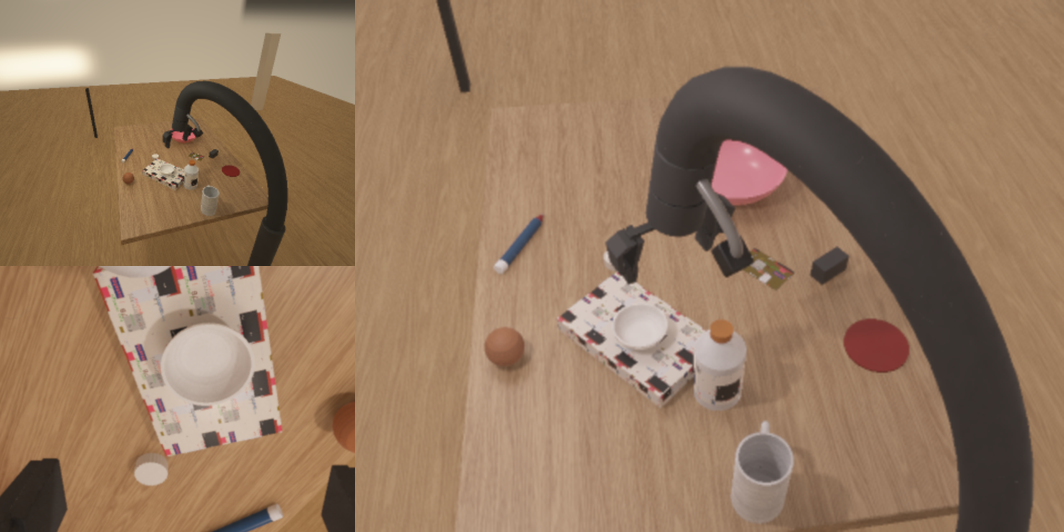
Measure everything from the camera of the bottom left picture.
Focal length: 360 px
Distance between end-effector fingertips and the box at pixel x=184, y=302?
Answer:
19.2 cm.
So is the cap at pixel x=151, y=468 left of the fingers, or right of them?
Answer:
Left.
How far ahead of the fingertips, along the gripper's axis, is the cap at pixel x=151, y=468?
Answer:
23.0 cm.
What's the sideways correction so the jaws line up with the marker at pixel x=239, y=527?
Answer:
Right by 5.5 cm.
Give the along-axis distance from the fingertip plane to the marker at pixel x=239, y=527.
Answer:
25.5 cm.
